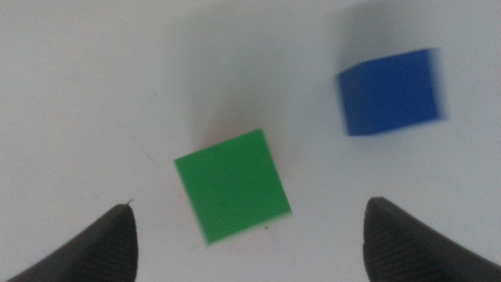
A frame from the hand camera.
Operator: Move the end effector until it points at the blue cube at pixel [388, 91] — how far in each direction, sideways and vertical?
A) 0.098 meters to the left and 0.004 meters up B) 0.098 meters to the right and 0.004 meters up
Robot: B) 0.098 meters to the right and 0.004 meters up
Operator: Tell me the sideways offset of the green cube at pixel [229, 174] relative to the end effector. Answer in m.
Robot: 0.009 meters to the left
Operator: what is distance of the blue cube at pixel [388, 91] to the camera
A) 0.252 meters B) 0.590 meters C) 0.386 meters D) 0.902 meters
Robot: A) 0.252 meters
